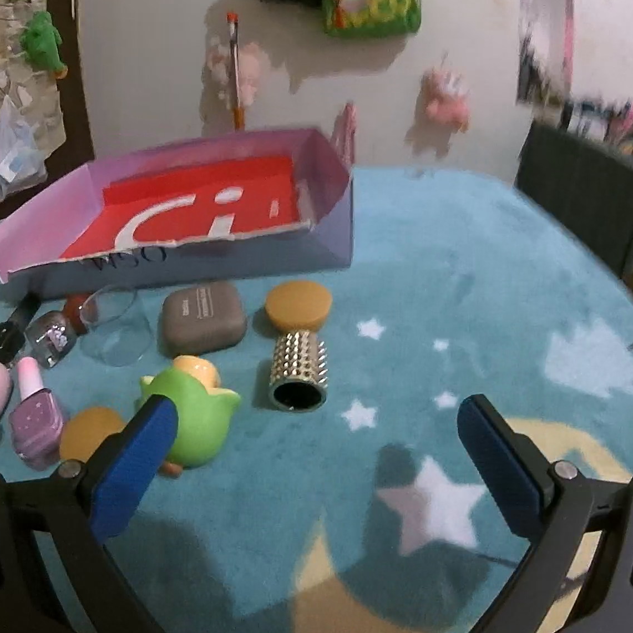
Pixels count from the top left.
Would the NumPy slice img[:, :img.shape[1] // 2] include the green toy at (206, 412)?
[a] yes [b] no
[a]
To spot the brown case at (203, 319) near the end of an edge-to-edge sweep of the photo, should the sweep begin at the right or left edge?
[a] right [b] left
[a]
